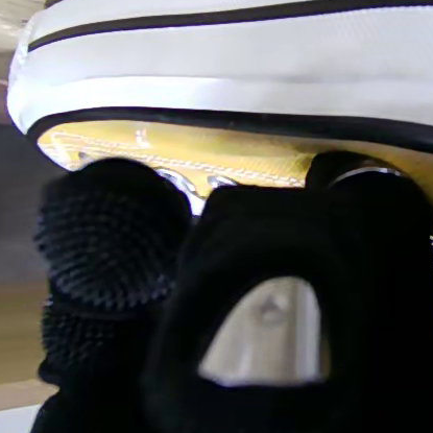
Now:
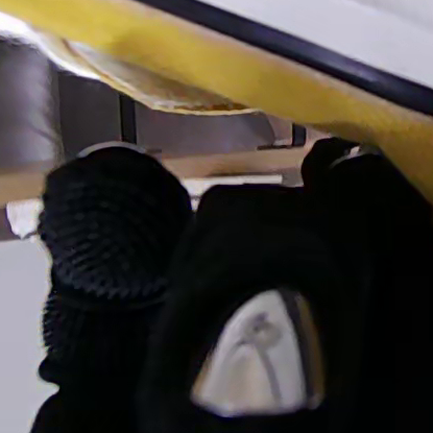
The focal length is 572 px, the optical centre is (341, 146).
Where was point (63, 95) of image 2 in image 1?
hidden
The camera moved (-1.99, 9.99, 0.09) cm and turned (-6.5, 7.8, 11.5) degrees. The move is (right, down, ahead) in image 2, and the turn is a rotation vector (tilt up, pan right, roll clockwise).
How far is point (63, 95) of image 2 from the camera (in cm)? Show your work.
In image 1: hidden, so can't triangulate
Depth by eye: about 53.6 cm
